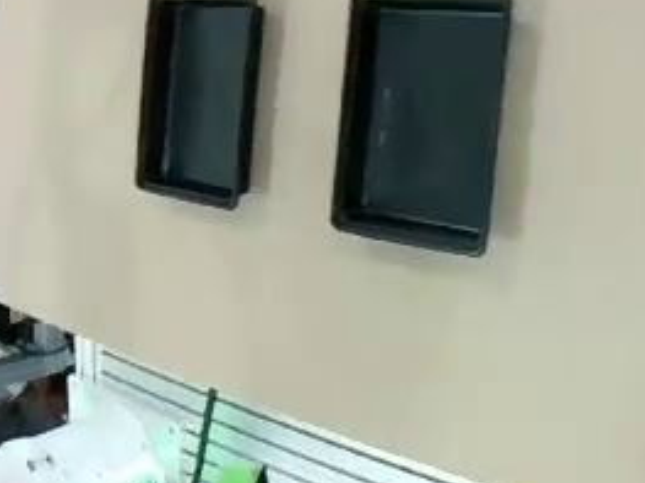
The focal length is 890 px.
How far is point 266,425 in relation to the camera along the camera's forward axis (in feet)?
3.30

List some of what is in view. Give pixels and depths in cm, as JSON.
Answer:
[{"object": "tray", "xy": [427, 118], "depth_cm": 66.3}]

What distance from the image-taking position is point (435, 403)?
688 mm

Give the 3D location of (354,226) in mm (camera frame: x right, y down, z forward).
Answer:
(24, -11, 681)

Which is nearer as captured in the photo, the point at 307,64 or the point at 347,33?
the point at 347,33

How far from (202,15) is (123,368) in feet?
1.75

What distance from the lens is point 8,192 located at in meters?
1.05

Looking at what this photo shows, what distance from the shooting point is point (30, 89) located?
1.00m

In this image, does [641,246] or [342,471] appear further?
[342,471]

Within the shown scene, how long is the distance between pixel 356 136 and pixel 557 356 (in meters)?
0.23

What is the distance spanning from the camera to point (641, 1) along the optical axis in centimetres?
54.6

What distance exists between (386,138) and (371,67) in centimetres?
5.8

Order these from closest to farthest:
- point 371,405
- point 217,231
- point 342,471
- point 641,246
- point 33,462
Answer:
point 641,246, point 371,405, point 217,231, point 342,471, point 33,462

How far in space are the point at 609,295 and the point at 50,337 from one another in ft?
6.67

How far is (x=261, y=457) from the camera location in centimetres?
101.9

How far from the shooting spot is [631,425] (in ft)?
1.92

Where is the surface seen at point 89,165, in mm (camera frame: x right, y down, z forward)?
(-257, -82, 940)

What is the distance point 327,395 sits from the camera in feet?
2.49
